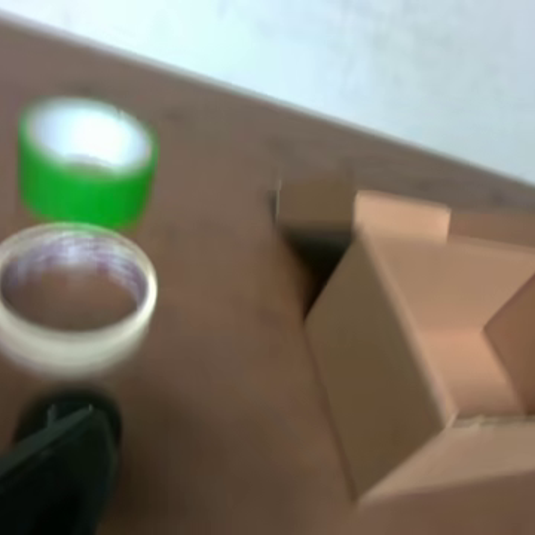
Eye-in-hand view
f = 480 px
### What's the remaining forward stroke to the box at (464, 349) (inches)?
About 11.0 inches.

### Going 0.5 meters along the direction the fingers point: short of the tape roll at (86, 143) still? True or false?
False

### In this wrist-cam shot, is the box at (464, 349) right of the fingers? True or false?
True

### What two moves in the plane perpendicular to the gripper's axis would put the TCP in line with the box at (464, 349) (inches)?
Go 4.6 inches to the right and 7.0 inches down.

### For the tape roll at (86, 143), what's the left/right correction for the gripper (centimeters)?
18.4 centimeters to the left, approximately.

